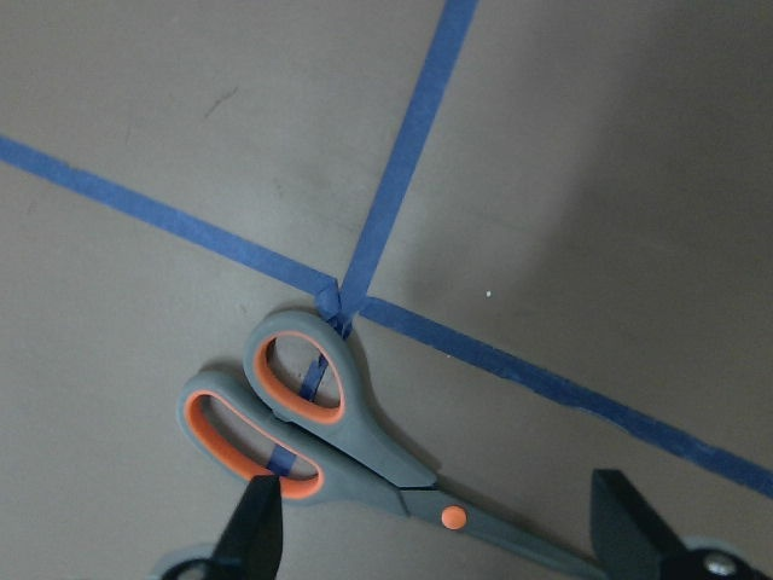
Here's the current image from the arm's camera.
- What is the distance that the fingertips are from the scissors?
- About 0.076 m straight-line.
